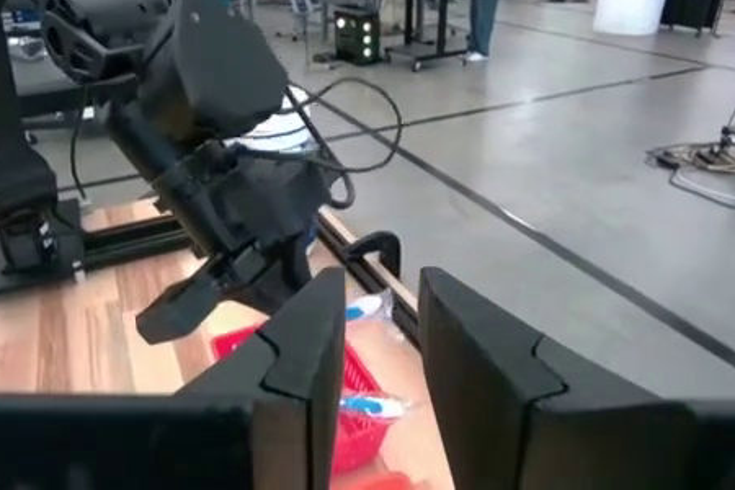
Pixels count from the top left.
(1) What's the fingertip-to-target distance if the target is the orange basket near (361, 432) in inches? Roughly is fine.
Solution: roughly 13 in
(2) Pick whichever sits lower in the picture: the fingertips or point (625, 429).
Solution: point (625, 429)
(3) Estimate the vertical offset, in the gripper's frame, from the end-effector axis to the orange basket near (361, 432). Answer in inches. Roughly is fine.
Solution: down: 10 in
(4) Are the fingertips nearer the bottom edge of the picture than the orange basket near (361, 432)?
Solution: no
